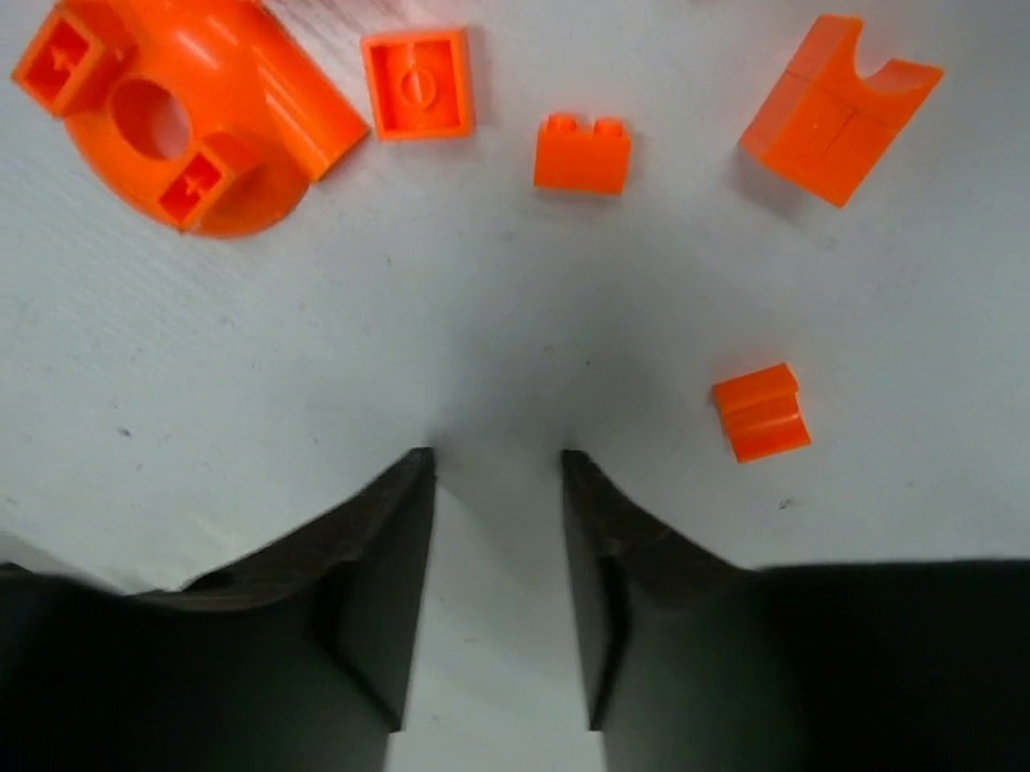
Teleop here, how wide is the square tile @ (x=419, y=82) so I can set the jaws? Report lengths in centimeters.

About 1.6 centimeters across.

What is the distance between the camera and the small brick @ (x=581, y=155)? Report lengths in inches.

It's roughly 4.2 inches from the lens.

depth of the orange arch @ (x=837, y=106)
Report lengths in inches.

3.6 inches.

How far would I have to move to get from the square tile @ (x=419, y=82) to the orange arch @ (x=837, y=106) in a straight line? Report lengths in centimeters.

They're about 6.5 centimeters apart.

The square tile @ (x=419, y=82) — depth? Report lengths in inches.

The square tile @ (x=419, y=82) sits about 4.0 inches away.

